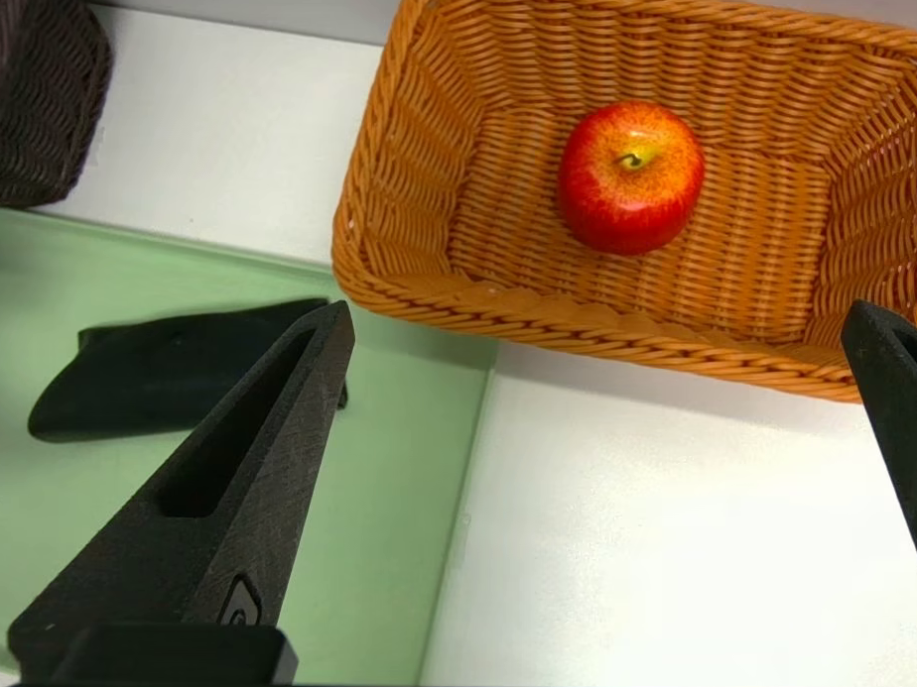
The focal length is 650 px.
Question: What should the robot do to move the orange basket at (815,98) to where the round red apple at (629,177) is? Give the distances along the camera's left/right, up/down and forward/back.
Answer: 4.2 inches left; 2.1 inches down; 1.2 inches back

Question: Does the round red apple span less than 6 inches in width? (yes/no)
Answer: yes

